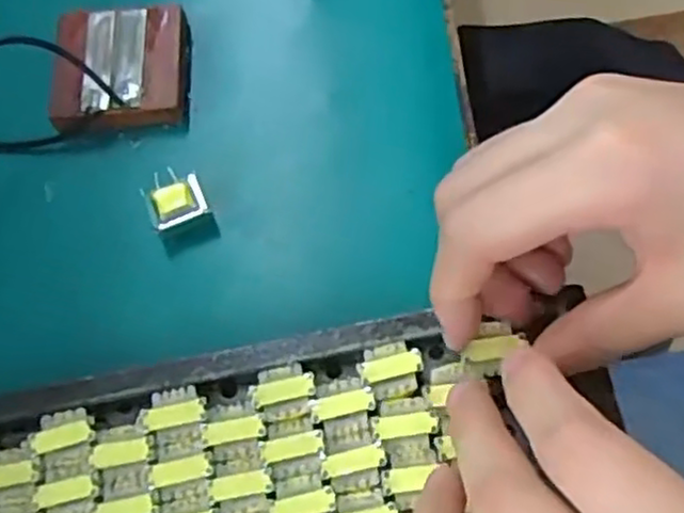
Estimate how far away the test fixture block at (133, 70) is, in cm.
29.1
